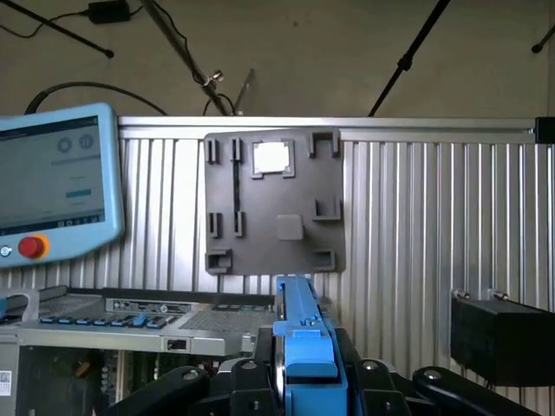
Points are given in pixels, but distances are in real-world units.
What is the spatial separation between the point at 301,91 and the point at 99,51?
88.0cm

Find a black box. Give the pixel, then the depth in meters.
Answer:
(499,339), 0.391 meters

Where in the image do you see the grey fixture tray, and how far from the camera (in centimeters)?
(273, 204), 51.2 centimeters

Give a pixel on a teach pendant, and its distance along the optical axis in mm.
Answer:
[52, 178], 507 mm

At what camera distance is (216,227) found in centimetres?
49.5

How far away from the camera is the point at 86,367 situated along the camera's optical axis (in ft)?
1.438

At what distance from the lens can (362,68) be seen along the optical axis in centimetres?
138.0

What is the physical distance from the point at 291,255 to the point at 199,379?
16.39 inches

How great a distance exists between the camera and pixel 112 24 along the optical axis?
1446mm

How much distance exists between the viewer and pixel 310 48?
1397mm

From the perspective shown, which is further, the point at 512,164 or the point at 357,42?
the point at 357,42

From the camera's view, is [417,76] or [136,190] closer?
[136,190]

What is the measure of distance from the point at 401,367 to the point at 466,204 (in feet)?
0.842

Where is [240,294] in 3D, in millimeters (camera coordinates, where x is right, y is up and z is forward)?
(-53, -121, 503)

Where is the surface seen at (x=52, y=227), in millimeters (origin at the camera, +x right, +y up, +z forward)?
(-332, -23, 499)

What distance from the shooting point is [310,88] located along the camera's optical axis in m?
1.386

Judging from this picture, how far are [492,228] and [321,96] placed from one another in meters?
1.023

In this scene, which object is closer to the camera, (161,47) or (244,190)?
(244,190)

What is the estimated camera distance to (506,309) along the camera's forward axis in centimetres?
41.3

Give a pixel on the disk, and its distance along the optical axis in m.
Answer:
[303, 342], 0.104 m

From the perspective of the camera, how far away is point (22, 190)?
510 mm
